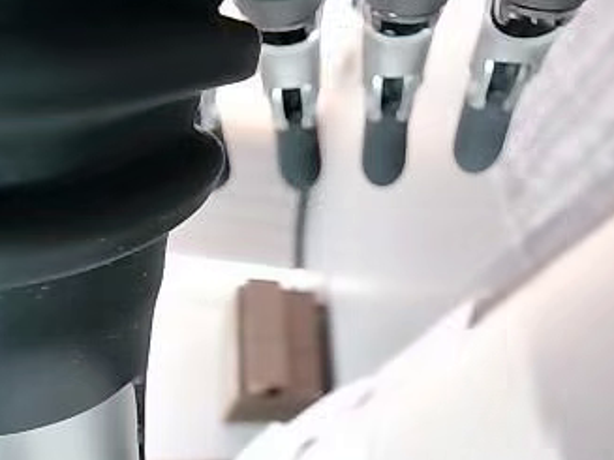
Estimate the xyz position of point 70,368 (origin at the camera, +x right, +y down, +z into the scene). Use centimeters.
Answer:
(-2.9, 1.7, 7.1)

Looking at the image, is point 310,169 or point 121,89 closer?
point 121,89

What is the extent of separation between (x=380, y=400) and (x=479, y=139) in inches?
23.31

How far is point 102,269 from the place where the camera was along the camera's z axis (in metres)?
0.07

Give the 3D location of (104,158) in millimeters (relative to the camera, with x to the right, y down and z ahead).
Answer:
(-21, -7, 63)

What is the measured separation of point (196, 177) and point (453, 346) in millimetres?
565

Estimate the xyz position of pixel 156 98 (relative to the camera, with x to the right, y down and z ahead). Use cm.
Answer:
(-1.5, -1.3, 6.3)

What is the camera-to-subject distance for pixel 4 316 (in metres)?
0.06

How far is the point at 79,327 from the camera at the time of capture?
6.7cm

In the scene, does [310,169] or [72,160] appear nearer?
[72,160]

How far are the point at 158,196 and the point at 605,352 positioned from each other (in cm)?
41.1

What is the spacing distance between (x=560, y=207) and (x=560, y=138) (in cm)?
12.8

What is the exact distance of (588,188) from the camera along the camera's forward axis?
3.369ft

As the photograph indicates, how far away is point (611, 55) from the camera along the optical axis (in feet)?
3.42

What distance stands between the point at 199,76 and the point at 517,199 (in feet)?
4.00

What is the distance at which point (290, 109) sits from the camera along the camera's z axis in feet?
0.53

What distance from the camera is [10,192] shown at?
57mm

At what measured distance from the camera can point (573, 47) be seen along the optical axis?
3.725ft

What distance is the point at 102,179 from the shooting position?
0.06 m

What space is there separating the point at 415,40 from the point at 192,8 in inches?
3.47
